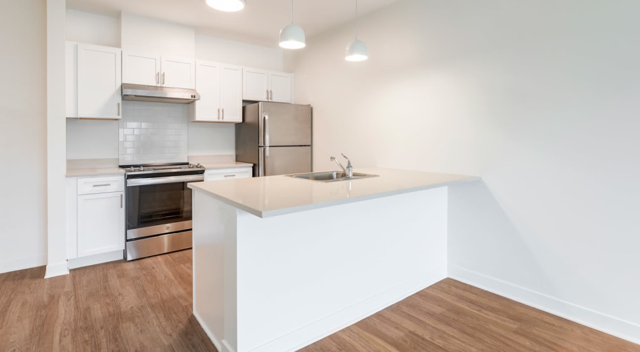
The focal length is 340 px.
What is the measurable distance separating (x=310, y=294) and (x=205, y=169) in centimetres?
235

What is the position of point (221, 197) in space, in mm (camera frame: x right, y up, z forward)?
(-523, -113, 1801)

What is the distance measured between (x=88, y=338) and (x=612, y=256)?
3.35m

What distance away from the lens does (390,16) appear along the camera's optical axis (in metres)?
3.46

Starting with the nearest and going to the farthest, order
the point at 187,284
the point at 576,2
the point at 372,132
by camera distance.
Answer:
the point at 576,2
the point at 187,284
the point at 372,132

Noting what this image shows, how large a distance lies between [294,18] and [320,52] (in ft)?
2.22

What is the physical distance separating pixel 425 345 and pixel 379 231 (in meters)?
0.78

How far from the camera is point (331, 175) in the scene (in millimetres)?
3201

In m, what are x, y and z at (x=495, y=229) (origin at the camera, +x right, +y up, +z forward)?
(1.43, -0.44, 2.77)

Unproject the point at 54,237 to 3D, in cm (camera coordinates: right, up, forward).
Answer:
(-241, -56, 309)

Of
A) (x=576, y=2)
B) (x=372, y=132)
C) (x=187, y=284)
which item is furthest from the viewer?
(x=372, y=132)

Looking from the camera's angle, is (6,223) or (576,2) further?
(6,223)

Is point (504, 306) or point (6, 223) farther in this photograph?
point (6, 223)

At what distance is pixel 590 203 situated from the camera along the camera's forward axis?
89.6 inches

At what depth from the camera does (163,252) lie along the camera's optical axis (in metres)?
3.66

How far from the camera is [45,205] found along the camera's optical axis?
3354 mm

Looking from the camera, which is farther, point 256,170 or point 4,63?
point 256,170

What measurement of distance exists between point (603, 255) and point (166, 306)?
9.96ft

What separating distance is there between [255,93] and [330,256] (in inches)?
117

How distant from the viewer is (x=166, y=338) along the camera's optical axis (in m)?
2.10

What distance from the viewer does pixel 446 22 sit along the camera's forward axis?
2992mm

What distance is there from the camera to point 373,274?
8.07 ft

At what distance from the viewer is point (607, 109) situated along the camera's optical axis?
2.17 meters
